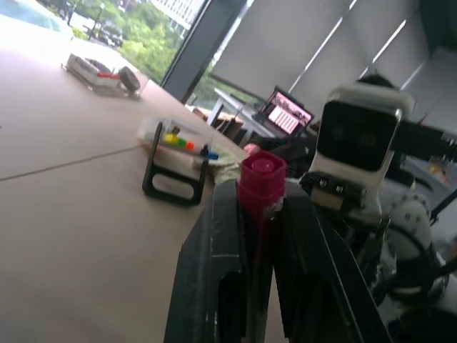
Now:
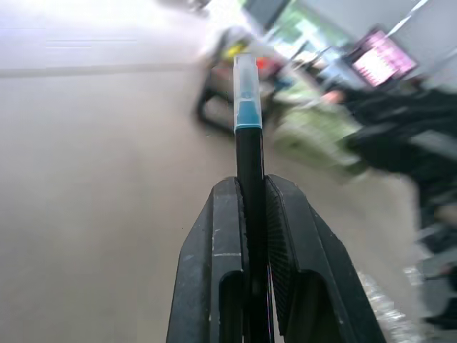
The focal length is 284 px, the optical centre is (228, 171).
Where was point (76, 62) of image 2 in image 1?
[40, 161]
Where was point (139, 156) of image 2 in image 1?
[109, 232]
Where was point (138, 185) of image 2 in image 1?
[114, 255]
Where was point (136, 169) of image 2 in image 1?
[109, 243]
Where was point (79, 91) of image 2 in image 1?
[49, 186]
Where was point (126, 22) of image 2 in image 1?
[72, 119]
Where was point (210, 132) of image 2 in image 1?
[160, 201]
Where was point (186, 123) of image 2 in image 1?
[140, 198]
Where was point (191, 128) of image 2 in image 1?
[145, 201]
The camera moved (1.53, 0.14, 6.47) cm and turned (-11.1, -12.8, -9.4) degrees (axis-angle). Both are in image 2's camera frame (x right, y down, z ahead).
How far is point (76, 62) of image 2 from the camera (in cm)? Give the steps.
In image 1: (40, 161)
Lens distortion: small
Without the rotation = (40, 161) rotated by (11.1, 12.8, 9.4) degrees = (124, 85)
Parallax in x = 124 - 76 = 48 px
Pixels from centre = 124 - 228 = -104 px
Depth = (focal length * move right - pixels from centre * move ahead) / parallax = (284 * 1.53 - (-104) * 6.47) / 48 = (434.52 - (-672.88)) / 48 = 1107.4 / 48 = 23.1 cm
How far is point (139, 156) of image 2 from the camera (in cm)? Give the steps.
In image 1: (109, 232)
Lens distortion: small
Without the rotation = (109, 232) rotated by (11.1, 12.8, 9.4) degrees = (176, 160)
Parallax in x = 176 - 139 = 37 px
Pixels from centre = 176 - 228 = -52 px
Depth = (focal length * move right - pixels from centre * move ahead) / parallax = (284 * 1.53 - (-52) * 6.47) / 37 = (434.52 - (-336.44)) / 37 = 770.96 / 37 = 20.8 cm
